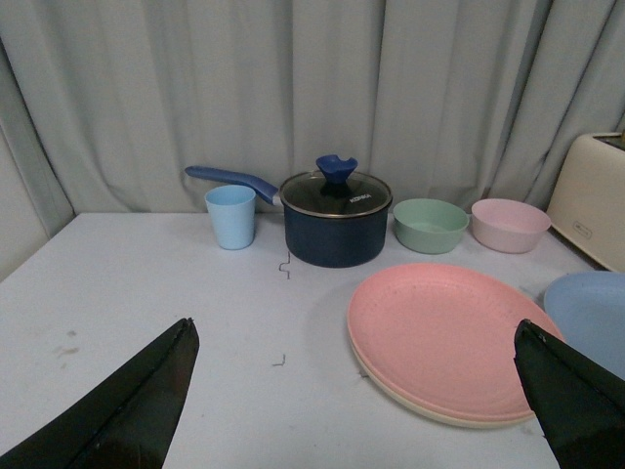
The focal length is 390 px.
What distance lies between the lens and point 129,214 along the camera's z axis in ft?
2.350

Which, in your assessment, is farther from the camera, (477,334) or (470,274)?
(470,274)

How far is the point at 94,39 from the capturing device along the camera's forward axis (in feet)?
1.766

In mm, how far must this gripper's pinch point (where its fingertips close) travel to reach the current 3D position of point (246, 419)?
308

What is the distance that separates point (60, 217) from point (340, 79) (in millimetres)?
528

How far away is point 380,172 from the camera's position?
659 mm

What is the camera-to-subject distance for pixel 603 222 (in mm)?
562

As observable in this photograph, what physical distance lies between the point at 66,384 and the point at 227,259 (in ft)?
0.853

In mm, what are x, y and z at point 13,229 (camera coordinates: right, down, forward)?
(-444, -17, 573)

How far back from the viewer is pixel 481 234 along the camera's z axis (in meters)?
0.628

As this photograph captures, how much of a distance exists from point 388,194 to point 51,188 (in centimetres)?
55.6

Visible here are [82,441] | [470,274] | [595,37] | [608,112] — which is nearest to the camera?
[82,441]

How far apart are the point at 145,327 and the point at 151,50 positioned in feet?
1.238

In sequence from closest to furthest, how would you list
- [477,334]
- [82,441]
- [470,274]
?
[82,441] → [477,334] → [470,274]

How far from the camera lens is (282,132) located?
619mm

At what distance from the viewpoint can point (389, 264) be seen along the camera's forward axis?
0.588m

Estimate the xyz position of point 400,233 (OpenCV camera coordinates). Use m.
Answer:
(0.140, -0.012, 0.618)

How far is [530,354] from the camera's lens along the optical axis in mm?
93

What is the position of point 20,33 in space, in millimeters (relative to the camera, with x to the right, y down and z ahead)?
(-394, -279, 523)

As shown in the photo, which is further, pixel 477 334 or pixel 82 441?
pixel 477 334

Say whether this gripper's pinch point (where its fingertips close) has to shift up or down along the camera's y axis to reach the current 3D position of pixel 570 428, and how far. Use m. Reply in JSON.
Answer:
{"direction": "down", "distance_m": 0.018}

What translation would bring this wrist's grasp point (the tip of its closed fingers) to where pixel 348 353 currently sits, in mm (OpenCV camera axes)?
(31, 104, 331)

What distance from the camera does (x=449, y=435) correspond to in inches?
13.70

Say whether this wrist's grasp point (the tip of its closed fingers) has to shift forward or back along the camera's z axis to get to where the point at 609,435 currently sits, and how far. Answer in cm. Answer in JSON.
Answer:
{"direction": "back", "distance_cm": 3.0}

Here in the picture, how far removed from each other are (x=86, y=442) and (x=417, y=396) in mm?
339

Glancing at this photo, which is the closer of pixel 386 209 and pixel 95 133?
pixel 386 209

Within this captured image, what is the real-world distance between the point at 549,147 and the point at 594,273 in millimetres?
236
